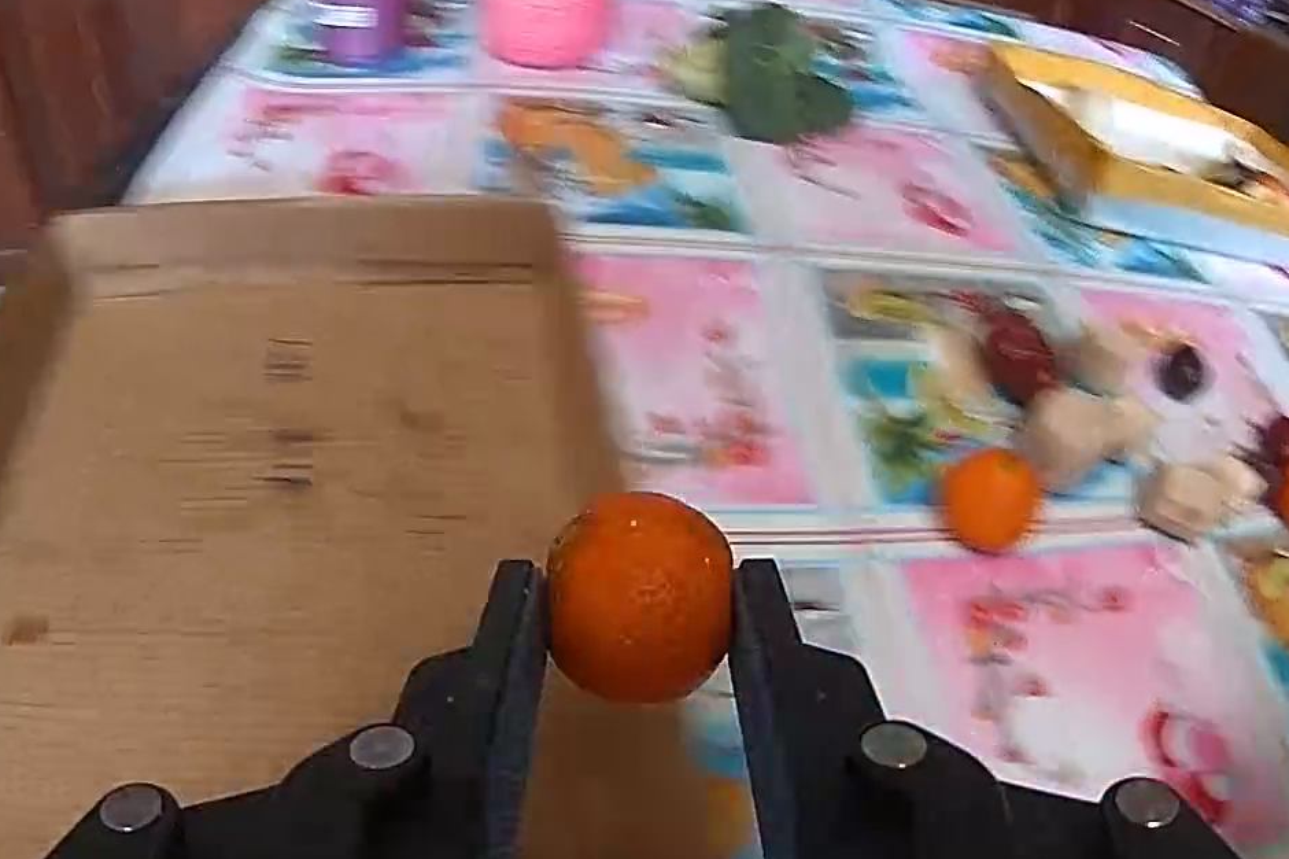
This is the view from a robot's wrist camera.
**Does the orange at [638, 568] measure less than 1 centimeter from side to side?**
no

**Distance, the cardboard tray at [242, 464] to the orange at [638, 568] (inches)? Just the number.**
7.3

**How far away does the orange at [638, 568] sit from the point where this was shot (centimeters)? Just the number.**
11.2

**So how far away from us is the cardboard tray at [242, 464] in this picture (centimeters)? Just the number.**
24.8

